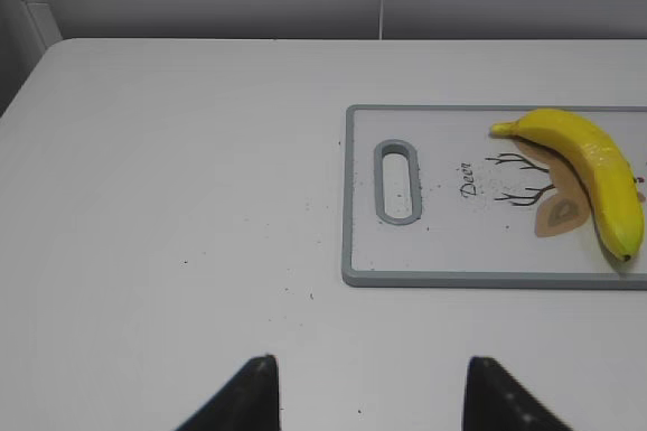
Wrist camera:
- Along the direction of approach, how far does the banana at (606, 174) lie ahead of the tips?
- approximately 0.349 meters
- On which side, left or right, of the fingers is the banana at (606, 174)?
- right
